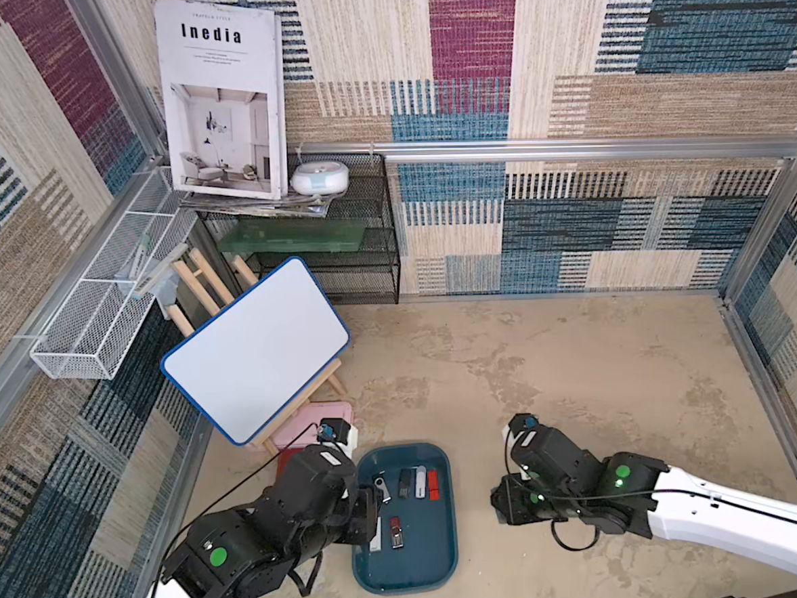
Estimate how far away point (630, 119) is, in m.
0.943
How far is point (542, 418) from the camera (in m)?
1.024
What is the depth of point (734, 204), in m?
1.090
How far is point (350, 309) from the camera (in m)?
1.214
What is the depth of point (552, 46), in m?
0.835
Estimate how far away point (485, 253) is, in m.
1.186
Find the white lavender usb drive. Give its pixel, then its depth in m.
(420, 475), 0.939 m
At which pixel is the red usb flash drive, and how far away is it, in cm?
(435, 494), 91.1 cm
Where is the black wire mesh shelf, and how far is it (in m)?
(352, 255), 1.171 m
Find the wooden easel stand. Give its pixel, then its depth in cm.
(216, 290), 83.8 cm
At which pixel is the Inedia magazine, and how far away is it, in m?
(222, 66), 0.775 m
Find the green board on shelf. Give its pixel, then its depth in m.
(248, 234), 1.012 m
